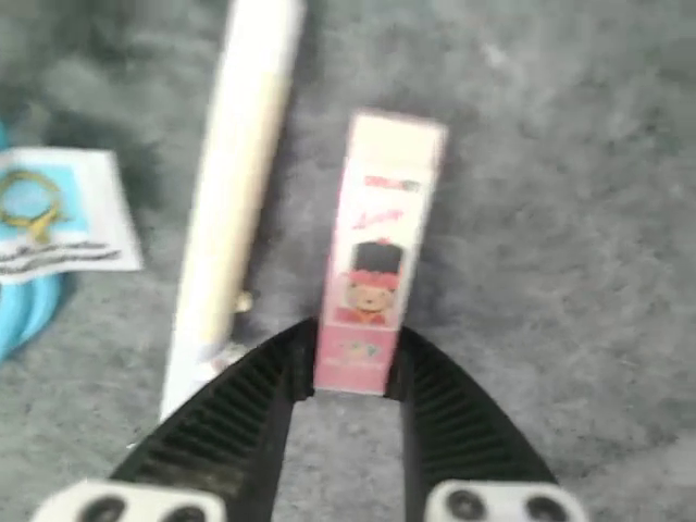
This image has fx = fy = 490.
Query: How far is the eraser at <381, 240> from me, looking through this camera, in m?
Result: about 0.092 m
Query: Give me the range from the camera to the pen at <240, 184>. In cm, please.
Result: about 9.3 cm
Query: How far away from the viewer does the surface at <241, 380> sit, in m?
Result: about 0.102 m
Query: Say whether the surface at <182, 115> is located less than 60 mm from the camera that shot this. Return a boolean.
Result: false
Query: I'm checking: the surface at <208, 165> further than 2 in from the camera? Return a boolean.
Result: true
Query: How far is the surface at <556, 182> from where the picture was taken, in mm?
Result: about 103 mm
